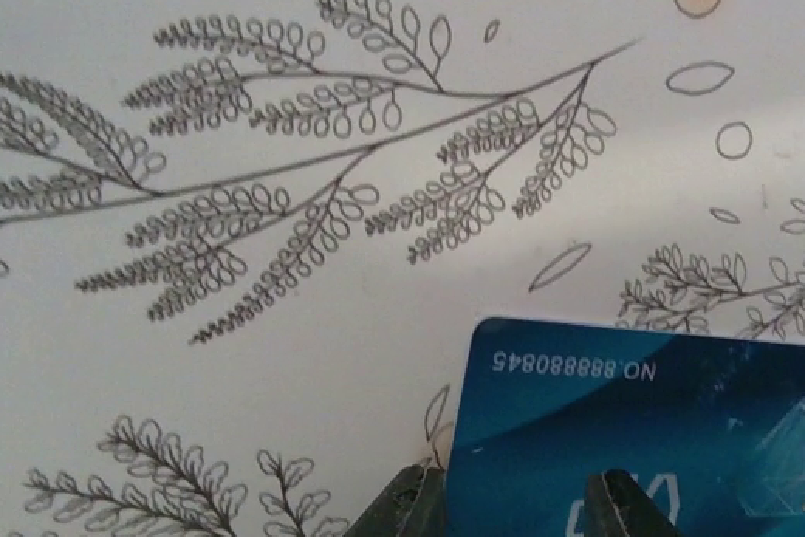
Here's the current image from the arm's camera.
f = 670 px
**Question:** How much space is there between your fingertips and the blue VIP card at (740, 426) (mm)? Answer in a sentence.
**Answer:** It measures 43 millimetres.

